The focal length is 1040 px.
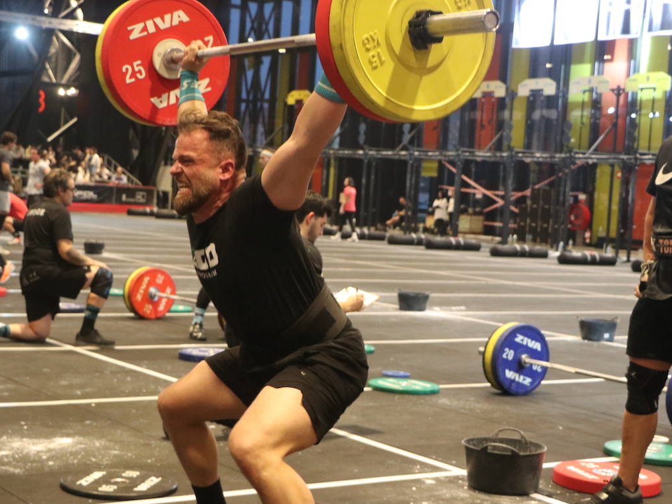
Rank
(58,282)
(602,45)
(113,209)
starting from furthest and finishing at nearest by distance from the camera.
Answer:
1. (113,209)
2. (602,45)
3. (58,282)

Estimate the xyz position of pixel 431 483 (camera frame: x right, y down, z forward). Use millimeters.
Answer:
(357, 859, 3869)

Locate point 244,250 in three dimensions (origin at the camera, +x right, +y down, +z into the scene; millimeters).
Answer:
(-228, -3, 2576)

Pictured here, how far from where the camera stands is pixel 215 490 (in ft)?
9.71

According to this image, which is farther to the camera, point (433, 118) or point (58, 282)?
point (58, 282)

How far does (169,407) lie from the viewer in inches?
111

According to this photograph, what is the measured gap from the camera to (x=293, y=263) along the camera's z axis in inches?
103

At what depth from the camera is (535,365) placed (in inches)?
229

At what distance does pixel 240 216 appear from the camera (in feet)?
8.39

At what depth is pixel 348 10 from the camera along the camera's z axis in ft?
7.67

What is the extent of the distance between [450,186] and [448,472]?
66.8 feet

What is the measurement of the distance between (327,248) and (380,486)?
13974 mm

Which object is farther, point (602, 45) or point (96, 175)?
point (96, 175)

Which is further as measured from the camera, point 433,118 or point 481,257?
point 481,257

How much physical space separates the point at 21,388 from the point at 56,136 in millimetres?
25878

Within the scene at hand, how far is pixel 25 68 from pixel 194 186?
3019 cm

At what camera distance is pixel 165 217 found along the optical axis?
25.2 metres

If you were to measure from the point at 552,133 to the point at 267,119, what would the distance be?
9.65 m

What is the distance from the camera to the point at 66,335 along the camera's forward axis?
6.98 metres

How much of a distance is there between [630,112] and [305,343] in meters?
17.1

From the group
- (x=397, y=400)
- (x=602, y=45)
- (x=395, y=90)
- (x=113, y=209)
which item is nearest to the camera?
(x=395, y=90)

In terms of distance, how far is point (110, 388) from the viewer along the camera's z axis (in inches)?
210

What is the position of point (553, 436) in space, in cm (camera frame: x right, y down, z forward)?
(100, 85, 480)
